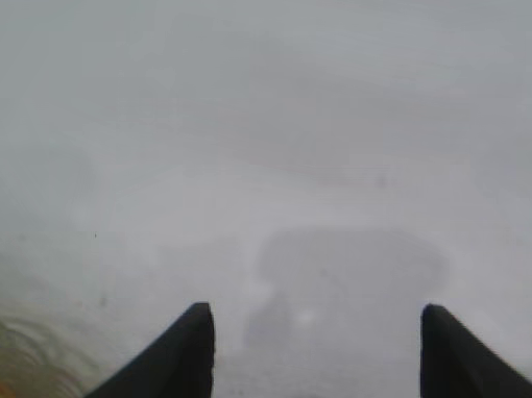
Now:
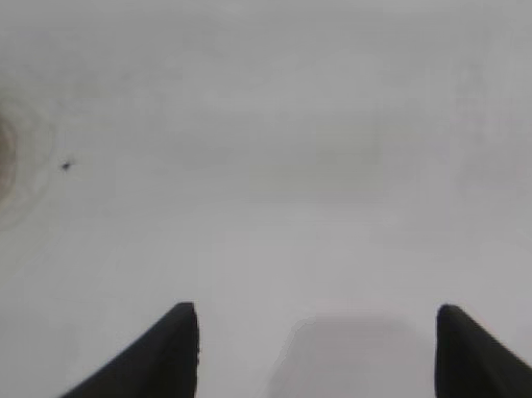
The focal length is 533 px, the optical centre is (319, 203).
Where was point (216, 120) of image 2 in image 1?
out of view
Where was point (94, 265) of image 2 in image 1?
out of view
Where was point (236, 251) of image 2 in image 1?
out of view
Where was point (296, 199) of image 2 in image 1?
out of view
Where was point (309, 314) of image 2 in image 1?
out of view
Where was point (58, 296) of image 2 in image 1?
out of view
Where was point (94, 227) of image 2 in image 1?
out of view
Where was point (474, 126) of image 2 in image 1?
out of view
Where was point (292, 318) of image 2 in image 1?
out of view
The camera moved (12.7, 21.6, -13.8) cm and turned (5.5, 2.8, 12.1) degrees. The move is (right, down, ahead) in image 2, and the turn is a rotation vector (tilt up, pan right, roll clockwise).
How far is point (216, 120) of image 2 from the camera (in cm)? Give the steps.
In image 1: out of view, so can't triangulate
Depth by eye ≈ 36.8 cm
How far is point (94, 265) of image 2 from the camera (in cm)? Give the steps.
In image 1: out of view, so can't triangulate
Depth by eye ≈ 34.7 cm
